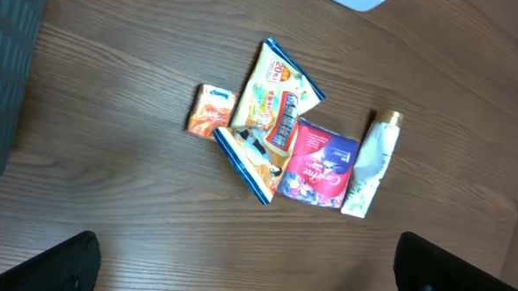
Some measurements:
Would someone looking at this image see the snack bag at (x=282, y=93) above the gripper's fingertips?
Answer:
yes
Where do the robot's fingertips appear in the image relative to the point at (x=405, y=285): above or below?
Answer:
above
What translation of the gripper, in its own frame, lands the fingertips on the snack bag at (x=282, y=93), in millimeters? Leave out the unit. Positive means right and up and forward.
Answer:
61, -45, 353
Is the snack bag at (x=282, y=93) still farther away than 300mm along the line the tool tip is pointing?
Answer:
yes
